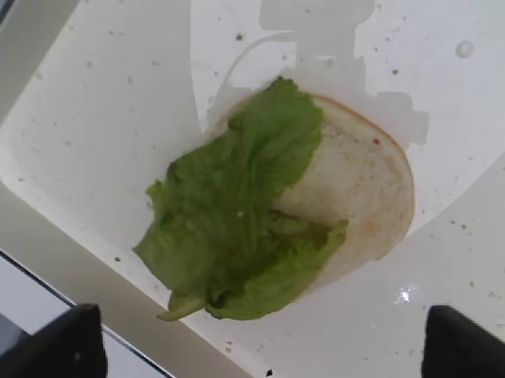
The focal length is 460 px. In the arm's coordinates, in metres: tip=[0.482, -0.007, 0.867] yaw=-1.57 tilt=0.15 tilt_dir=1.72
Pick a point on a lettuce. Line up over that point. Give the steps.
Lettuce: at (235, 228)
Spot straight below the gripper: (287, 239)
Error right in the picture ~ -0.019 m
Error up in the picture ~ 0.005 m
Picture right, in the arm's axes = (cos(yaw), sin(yaw)) = (cos(-1.57), sin(-1.57)) = (0.001, -1.000)
Picture up, in the arm's axes = (-sin(yaw), cos(yaw)) = (1.000, 0.001)
Move = error right * picture right + error up * picture up = -0.019 * (0.001, -1.000) + 0.005 * (1.000, 0.001) = (0.005, 0.019) m
Goal = tip + move = (0.482, -0.007) + (0.005, 0.019) = (0.487, 0.012) m
Distance to move = sqrt(0.005**2 + 0.019**2) = 0.01965 m
Lined up to begin with (within 0.02 m)? 0.01965 < 0.02, so yes
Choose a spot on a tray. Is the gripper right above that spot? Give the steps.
Tray: at (73, 270)
Spot straight below the gripper: (287, 239)
Error right in the picture ~ -0.098 m
Error up in the picture ~ -0.030 m
Picture right, in the arm's axes = (cos(yaw), sin(yaw)) = (cos(-1.57), sin(-1.57)) = (0.001, -1.000)
Picture up, in the arm's axes = (-sin(yaw), cos(yaw)) = (1.000, 0.001)
Move = error right * picture right + error up * picture up = -0.098 * (0.001, -1.000) + (-0.030) * (1.000, 0.001) = (-0.030, 0.098) m
Goal = tip + move = (0.482, -0.007) + (-0.030, 0.098) = (0.452, 0.091) m
Distance to move = sqrt((-0.030)**2 + 0.098**2) = 0.102 m
Lined up (within 0.02 m)? 0.102 >= 0.02, so no
